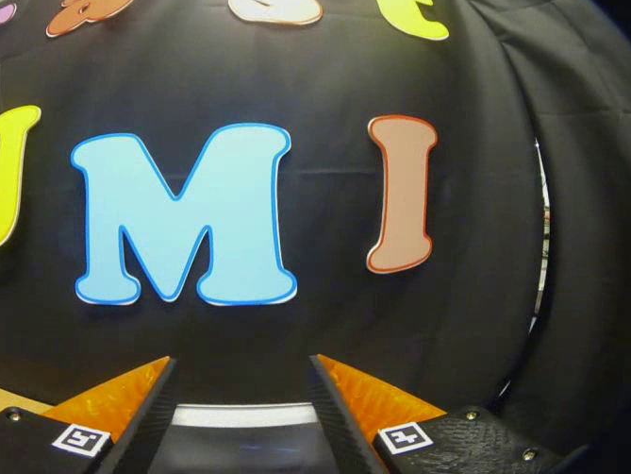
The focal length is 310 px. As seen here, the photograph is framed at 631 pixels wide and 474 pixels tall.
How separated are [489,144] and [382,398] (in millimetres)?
605

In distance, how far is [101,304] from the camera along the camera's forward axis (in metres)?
0.367

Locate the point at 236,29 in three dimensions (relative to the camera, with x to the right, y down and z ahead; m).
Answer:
(-0.109, -0.411, 0.391)

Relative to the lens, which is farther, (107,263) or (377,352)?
(377,352)

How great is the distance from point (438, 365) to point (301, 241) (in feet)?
1.575

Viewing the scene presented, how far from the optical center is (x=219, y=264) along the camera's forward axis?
15.79 inches

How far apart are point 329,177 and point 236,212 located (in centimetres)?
15.3

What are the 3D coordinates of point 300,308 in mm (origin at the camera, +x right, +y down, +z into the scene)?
(-21, 128, 463)

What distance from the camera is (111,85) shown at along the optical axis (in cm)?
34.0

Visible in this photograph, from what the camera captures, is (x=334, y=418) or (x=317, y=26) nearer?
(x=334, y=418)

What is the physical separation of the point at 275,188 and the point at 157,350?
1.146 ft

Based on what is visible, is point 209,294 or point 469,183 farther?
point 469,183

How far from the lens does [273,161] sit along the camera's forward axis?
1.361ft

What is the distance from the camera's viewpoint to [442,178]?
1.698ft

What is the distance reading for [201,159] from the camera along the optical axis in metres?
0.388

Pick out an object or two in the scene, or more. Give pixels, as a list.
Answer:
- garbage bin (240,461)

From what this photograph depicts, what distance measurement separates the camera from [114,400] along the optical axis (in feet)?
0.263

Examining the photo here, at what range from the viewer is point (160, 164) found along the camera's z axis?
0.373m
